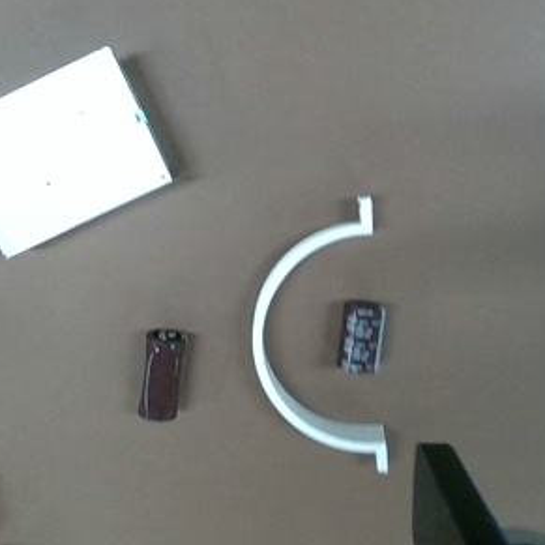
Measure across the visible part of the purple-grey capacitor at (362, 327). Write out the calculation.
Physical size: about 5.3 cm
Endpoints: (357, 374), (366, 299)
Apparent size = sqrt((366 - 357)^2 + (374 - 299)^2) = 76 px
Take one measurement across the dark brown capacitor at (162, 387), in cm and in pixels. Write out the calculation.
Physical size: about 6.4 cm
Endpoints: (159, 419), (168, 330)
Apparent size = sqrt((168 - 159)^2 + (419 - 330)^2) = 89 px
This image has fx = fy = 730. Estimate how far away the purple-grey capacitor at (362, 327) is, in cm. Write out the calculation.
Distance = focal length * physical size / apparent size = 730 * 5.3 / 76 = 50.9 cm
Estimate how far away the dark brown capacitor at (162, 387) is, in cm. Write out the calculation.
Distance = focal length * physical size / apparent size = 730 * 6.4 / 89 = 52.5 cm
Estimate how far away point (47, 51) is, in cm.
51.9
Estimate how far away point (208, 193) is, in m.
0.527
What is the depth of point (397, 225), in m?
0.523
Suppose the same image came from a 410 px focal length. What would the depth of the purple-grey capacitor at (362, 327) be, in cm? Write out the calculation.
Distance = focal length * physical size / apparent size = 410 * 5.3 / 76 = 28.6 cm
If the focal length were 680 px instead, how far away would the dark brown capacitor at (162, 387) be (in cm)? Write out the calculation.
Distance = focal length * physical size / apparent size = 680 * 6.4 / 89 = 48.9 cm
